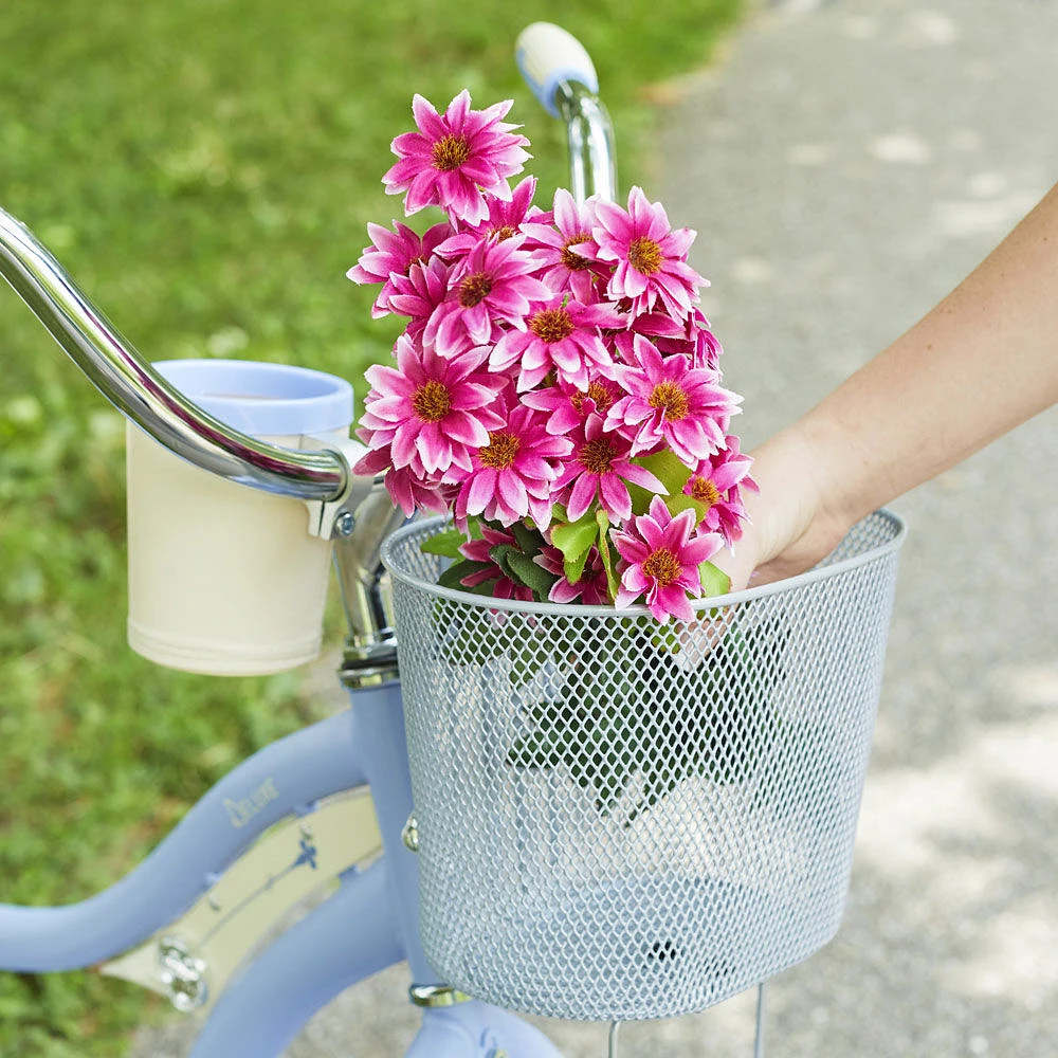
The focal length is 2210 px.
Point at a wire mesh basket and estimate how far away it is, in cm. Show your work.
Location: (637, 782)
Opposite edges: (421, 875), (878, 676)
Apparent size = √((878 − 421)² + (875 − 676)²) = 498 px
Real size ≈ 23.1 cm
Depth = focal length × real size / apparent size = 2210 × 23.1 / 498 = 102.5 cm
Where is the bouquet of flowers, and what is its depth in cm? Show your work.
Location: (547, 379)
Opposite edges: (416, 95), (657, 620)
Apparent size = √((657 − 416)² + (620 − 95)²) = 578 px
Real size ≈ 25.2 cm
Depth = focal length × real size / apparent size = 2210 × 25.2 / 578 = 96.4 cm
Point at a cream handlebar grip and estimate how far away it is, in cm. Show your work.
Location: (552, 61)
Opposite edges: (525, 28), (591, 91)
Apparent size = √((591 − 525)² + (91 − 28)²) = 91 px
Real size ≈ 5.4 cm
Depth = focal length × real size / apparent size = 2210 × 5.4 / 91 = 131.1 cm
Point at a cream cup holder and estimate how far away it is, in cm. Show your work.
Location: (231, 531)
Opposite edges: (207, 673), (256, 364)
Apparent size = √((256 − 207)² + (673 − 364)²) = 313 px
Real size ≈ 16.6 cm
Depth = focal length × real size / apparent size = 2210 × 16.6 / 313 = 117.2 cm
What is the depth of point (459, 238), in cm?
96.4
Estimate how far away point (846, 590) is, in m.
1.026
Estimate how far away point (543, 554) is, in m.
0.999
